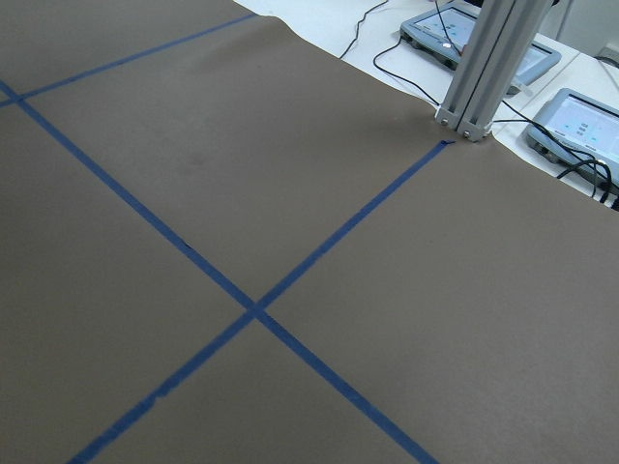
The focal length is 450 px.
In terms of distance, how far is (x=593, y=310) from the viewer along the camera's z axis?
17.05 inches

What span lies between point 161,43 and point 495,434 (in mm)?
639

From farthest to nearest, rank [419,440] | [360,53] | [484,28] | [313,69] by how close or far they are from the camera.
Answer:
[360,53]
[313,69]
[484,28]
[419,440]

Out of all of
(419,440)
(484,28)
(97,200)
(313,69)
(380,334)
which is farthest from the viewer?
(313,69)

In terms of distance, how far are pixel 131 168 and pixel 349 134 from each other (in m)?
0.262

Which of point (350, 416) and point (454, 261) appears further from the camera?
point (454, 261)

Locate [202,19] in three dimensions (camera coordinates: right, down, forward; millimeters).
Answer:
(-172, -335, 710)

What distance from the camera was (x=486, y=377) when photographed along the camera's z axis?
37.3cm

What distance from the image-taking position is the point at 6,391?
0.318 metres

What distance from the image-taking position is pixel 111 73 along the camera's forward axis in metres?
0.586

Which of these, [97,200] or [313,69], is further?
[313,69]

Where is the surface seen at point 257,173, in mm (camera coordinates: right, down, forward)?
(-59, -64, 498)

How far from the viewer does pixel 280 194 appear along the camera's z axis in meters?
0.481

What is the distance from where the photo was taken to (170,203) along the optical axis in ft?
1.488

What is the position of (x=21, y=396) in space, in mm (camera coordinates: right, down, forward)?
(-206, 119, 317)

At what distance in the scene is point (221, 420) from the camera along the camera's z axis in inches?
12.78

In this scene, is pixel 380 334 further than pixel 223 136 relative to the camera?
No

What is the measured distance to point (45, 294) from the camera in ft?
1.217

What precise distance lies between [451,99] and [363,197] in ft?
0.629

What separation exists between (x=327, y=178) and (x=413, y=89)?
0.450 meters

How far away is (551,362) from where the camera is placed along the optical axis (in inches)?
15.36

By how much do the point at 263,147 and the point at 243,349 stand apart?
0.256m

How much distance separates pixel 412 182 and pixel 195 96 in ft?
0.972
